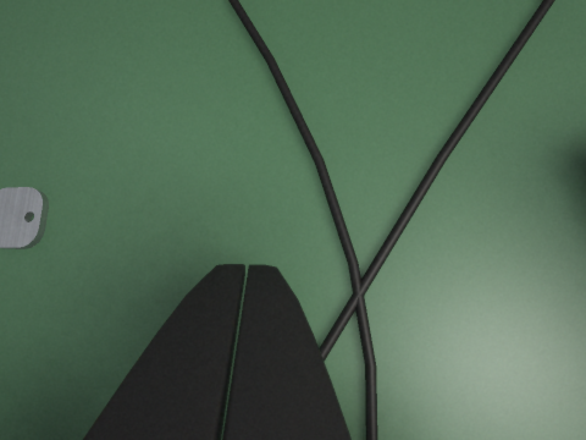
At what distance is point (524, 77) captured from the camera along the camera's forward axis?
0.14 m

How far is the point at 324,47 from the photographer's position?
15.5 centimetres

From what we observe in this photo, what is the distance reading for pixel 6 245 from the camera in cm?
14.9

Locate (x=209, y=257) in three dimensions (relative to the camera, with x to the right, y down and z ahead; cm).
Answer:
(-2.9, 1.3, 14.2)

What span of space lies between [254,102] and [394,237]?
0.232ft

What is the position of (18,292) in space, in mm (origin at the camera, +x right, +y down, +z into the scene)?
(-99, 26, 148)

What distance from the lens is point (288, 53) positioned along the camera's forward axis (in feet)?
0.51

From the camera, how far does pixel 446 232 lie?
5.28 inches

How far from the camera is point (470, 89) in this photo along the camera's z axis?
0.472ft

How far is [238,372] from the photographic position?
0.253 ft

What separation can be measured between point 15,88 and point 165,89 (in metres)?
0.07

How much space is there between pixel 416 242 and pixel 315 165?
4.2cm

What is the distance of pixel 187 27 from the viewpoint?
0.539 ft

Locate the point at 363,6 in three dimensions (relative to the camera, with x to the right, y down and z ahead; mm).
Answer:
(26, -80, 156)

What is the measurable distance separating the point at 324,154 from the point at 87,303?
9.8 cm

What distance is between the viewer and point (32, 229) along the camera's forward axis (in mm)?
149
